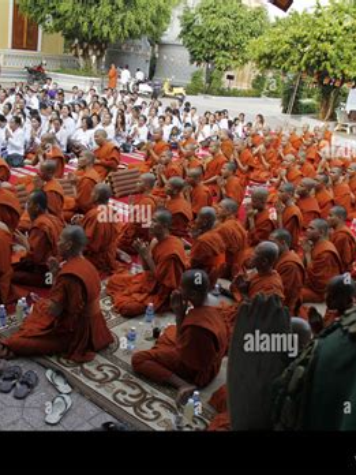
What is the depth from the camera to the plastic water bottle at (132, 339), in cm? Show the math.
Opposite edges: (132, 326), (131, 352)
Physical span across the line of sight: about 28.2 cm
Apparent span = sqrt((132 - 131)^2 + (352 - 326)^2) = 26 px
Focal length: about 550 px
Distance = focal length * physical span / apparent span = 550 * 28.2 / 26 = 596.5 cm
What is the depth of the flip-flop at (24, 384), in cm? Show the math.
Opposite edges: (34, 370), (17, 399)
Physical span across the line of sight: about 31.2 cm
Apparent span = sqrt((34 - 17)^2 + (399 - 370)^2) = 34 px
Distance = focal length * physical span / apparent span = 550 * 31.2 / 34 = 504.7 cm
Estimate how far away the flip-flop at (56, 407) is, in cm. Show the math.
Opposite edges: (68, 394), (46, 424)
Physical span across the line of sight: about 32.6 cm
Apparent span = sqrt((68 - 46)^2 + (424 - 394)^2) = 37 px
Distance = focal length * physical span / apparent span = 550 * 32.6 / 37 = 484.6 cm
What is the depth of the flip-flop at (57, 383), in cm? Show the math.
Opposite edges: (47, 369), (69, 394)
Physical span across the line of sight: about 32.0 cm
Apparent span = sqrt((69 - 47)^2 + (394 - 369)^2) = 33 px
Distance = focal length * physical span / apparent span = 550 * 32.0 / 33 = 533.3 cm
